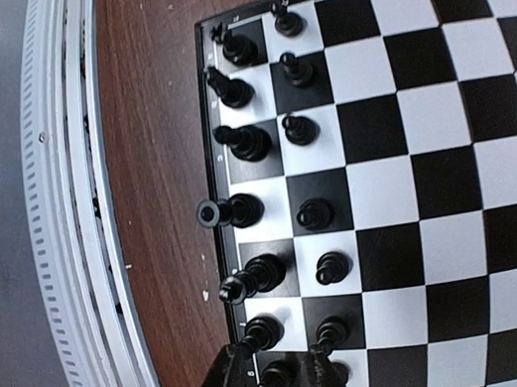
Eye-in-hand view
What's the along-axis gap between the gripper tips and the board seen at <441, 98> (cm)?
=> 8.6 centimetres more.
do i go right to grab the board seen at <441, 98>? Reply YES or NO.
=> YES
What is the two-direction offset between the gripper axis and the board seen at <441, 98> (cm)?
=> Shift 8.2 centimetres right and 6.4 centimetres up.
